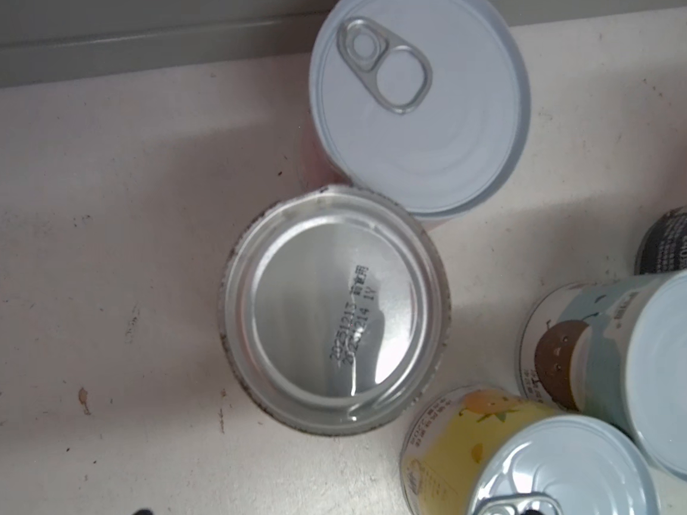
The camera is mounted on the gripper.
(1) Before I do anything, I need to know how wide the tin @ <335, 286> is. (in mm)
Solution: 64 millimetres
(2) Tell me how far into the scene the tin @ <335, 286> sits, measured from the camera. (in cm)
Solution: 11.1 centimetres
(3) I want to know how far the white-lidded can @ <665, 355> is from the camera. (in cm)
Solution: 14.3 centimetres
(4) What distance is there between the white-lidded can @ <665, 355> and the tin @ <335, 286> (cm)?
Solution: 12.4 centimetres
